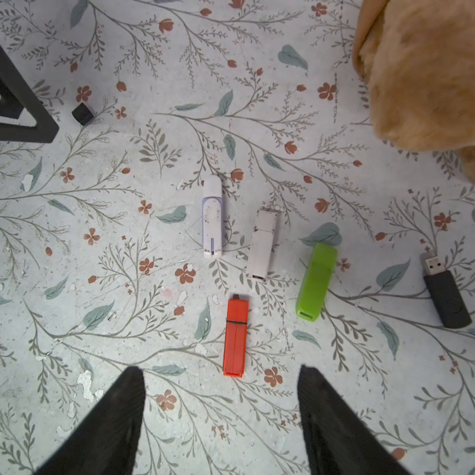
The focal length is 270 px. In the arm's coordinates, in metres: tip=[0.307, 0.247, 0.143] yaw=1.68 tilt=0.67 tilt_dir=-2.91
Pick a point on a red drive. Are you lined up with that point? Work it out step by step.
Red drive: at (235, 338)
Going straight down, the gripper lands at: (237, 333)
Offset right in the picture ≈ -0.001 m
Offset up in the picture ≈ -0.003 m
Picture right, in the arm's axes = (cos(yaw), sin(yaw)) = (cos(1.68), sin(1.68)) = (-0.109, 0.994)
Picture up, in the arm's axes = (-sin(yaw), cos(yaw)) = (-0.994, -0.109)
Move = offset right · picture right + offset up · picture up = -0.001 · (-0.109, 0.994) + (-0.003) · (-0.994, -0.109) = (0.003, -0.001) m
New position = tip + move = (0.307, 0.247) + (0.003, -0.001) = (0.310, 0.246) m
Length of the move = √(0.003² + (-0.001)²) = 0.003 m
Lined up (within 0.02 m)? 0.003 < 0.02, so yes
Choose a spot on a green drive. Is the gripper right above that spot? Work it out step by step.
Green drive: at (317, 280)
Going straight down, the gripper lands at: (237, 333)
Offset right in the picture ≈ 0.064 m
Offset up in the picture ≈ 0.039 m
Picture right, in the arm's axes = (cos(yaw), sin(yaw)) = (cos(1.68), sin(1.68)) = (-0.109, 0.994)
Picture up, in the arm's axes = (-sin(yaw), cos(yaw)) = (-0.994, -0.109)
Move = offset right · picture right + offset up · picture up = 0.064 · (-0.109, 0.994) + 0.039 · (-0.994, -0.109) = (-0.046, 0.059) m
New position = tip + move = (0.307, 0.247) + (-0.046, 0.059) = (0.261, 0.306) m
Length of the move = √((-0.046)² + 0.059²) = 0.075 m
Lined up (within 0.02 m)? 0.075 ≥ 0.02, so no
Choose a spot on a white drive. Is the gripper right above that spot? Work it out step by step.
White drive: at (264, 244)
Going straight down, the gripper lands at: (237, 333)
Offset right in the picture ≈ 0.023 m
Offset up in the picture ≈ 0.067 m
Picture right, in the arm's axes = (cos(yaw), sin(yaw)) = (cos(1.68), sin(1.68)) = (-0.109, 0.994)
Picture up, in the arm's axes = (-sin(yaw), cos(yaw)) = (-0.994, -0.109)
Move = offset right · picture right + offset up · picture up = 0.023 · (-0.109, 0.994) + 0.067 · (-0.994, -0.109) = (-0.069, 0.016) m
New position = tip + move = (0.307, 0.247) + (-0.069, 0.016) = (0.238, 0.263) m
Length of the move = √((-0.069)² + 0.016²) = 0.071 m
Lined up (within 0.02 m)? 0.071 ≥ 0.02, so no
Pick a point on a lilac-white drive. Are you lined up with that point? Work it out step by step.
Lilac-white drive: at (212, 216)
Going straight down, the gripper lands at: (237, 333)
Offset right in the picture ≈ -0.020 m
Offset up in the picture ≈ 0.089 m
Picture right, in the arm's axes = (cos(yaw), sin(yaw)) = (cos(1.68), sin(1.68)) = (-0.109, 0.994)
Picture up, in the arm's axes = (-sin(yaw), cos(yaw)) = (-0.994, -0.109)
Move = offset right · picture right + offset up · picture up = -0.020 · (-0.109, 0.994) + 0.089 · (-0.994, -0.109) = (-0.086, -0.030) m
New position = tip + move = (0.307, 0.247) + (-0.086, -0.030) = (0.221, 0.217) m
Length of the move = √((-0.086)² + (-0.030)²) = 0.091 m
Lined up (within 0.02 m)? 0.091 ≥ 0.02, so no
